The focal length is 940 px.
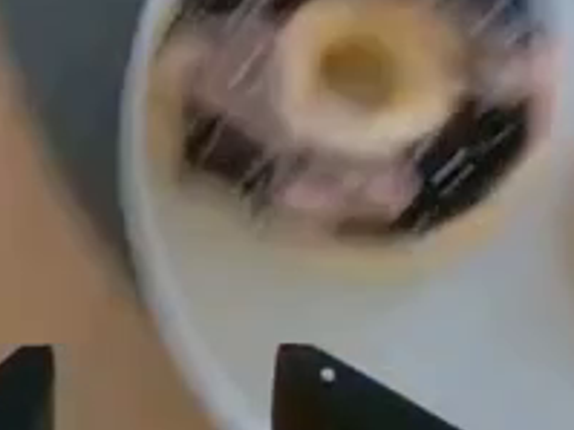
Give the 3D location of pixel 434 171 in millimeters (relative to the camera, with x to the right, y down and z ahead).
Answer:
(28, -9, 203)

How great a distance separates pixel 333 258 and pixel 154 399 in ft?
0.178

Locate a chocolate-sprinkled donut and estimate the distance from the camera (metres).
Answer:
(361, 59), 0.206 metres

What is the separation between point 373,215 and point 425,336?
0.036m

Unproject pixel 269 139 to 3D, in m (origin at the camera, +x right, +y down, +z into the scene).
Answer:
(-0.004, -0.015, 0.197)

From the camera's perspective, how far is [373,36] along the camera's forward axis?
0.206 meters

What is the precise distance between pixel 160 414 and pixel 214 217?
54mm

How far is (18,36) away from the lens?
0.224m

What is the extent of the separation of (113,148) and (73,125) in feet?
0.038

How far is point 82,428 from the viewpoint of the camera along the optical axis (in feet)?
0.715

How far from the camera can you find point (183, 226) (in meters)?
0.198

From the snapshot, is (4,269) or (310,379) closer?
(310,379)

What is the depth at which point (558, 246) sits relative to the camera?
0.228 meters

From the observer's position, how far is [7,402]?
8.4 centimetres

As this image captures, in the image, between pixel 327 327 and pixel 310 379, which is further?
pixel 327 327

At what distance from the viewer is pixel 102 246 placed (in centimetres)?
22.4

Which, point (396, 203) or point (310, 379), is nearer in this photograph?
point (310, 379)

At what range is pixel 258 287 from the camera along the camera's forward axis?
20.3 cm
